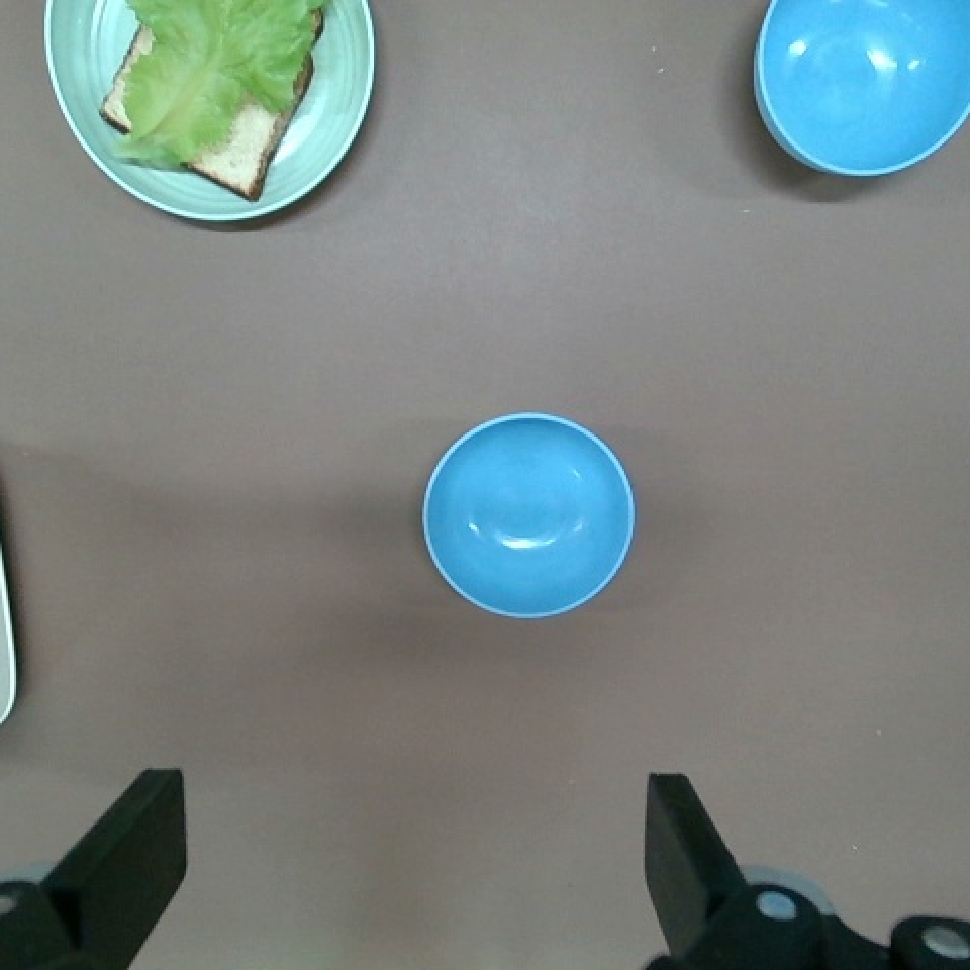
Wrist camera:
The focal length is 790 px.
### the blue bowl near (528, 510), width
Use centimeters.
14.0 cm

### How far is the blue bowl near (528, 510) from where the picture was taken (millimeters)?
550 mm

